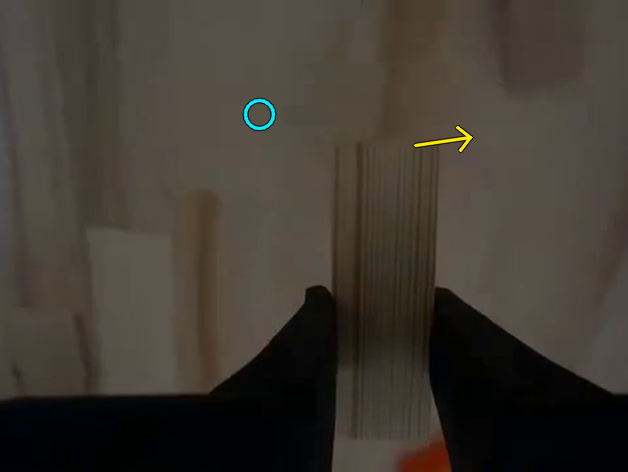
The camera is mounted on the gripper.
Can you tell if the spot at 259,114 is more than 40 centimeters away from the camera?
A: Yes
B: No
B
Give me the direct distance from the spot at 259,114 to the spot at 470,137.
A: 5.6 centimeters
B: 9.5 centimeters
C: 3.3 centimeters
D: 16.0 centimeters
B
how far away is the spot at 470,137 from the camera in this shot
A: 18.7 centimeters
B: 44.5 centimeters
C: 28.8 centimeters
A
